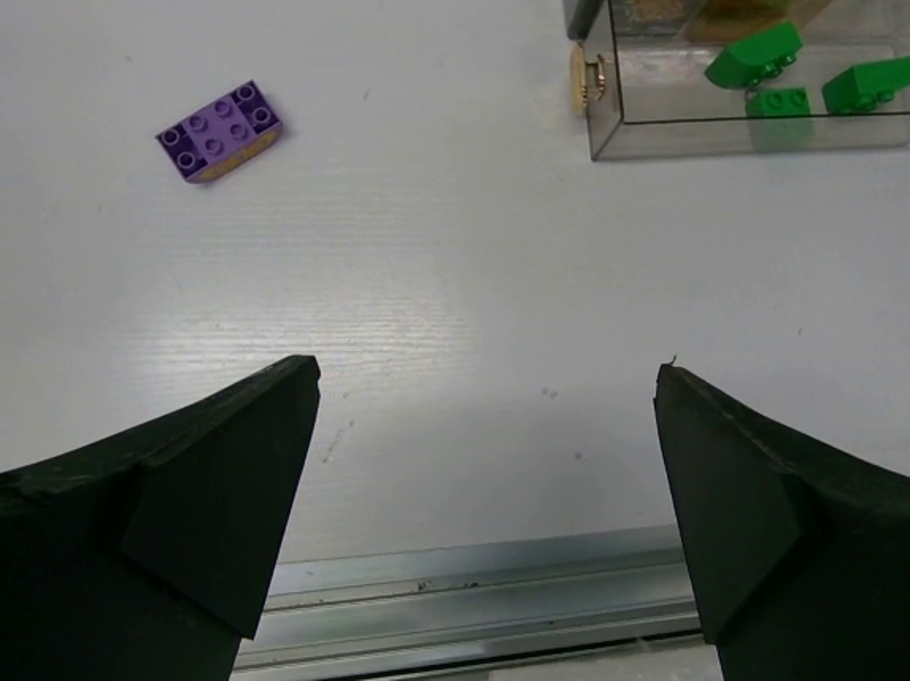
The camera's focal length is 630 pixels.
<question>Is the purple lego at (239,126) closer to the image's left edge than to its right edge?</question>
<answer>Yes</answer>
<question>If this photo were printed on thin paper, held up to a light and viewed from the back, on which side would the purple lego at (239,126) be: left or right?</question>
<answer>Right</answer>
